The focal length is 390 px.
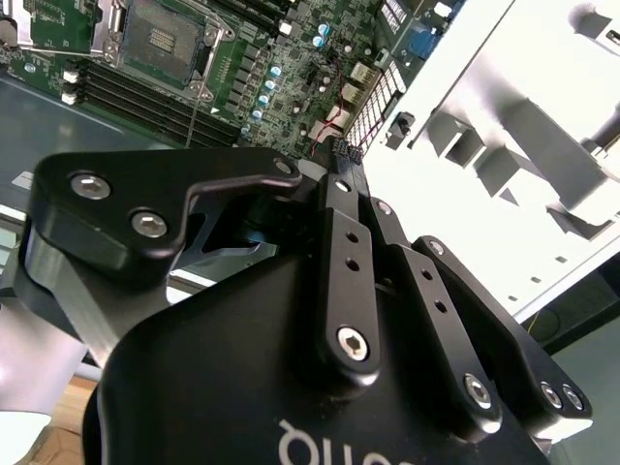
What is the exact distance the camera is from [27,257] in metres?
0.079

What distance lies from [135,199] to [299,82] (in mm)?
274

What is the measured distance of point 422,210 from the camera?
421 mm

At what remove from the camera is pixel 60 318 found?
8.5cm

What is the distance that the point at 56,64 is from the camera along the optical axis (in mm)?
324

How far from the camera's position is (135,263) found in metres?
0.069

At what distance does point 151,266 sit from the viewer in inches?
2.80

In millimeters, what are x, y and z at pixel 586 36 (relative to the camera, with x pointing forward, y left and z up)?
(293, -215, 150)

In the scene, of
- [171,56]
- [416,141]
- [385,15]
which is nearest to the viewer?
[385,15]

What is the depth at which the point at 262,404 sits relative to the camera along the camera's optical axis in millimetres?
60

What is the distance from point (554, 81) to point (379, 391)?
1.172 feet

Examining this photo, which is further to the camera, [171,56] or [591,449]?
[591,449]

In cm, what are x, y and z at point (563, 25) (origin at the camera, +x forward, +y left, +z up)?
(29.9, -20.1, 16.2)

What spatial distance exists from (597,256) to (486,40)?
30.7cm

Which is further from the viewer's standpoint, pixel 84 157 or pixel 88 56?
pixel 88 56

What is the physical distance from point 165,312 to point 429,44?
186mm

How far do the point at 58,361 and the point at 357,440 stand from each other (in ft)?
1.476

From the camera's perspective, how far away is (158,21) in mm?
297

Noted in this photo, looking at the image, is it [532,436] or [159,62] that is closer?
[532,436]

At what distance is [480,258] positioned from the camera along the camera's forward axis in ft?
1.516

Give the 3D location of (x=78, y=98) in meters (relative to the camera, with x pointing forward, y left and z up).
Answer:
(0.329, 0.198, 0.115)

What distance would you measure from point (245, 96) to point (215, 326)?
299 mm

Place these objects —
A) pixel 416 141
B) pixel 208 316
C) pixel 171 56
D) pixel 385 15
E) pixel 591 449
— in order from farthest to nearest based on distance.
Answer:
pixel 591 449
pixel 416 141
pixel 171 56
pixel 385 15
pixel 208 316
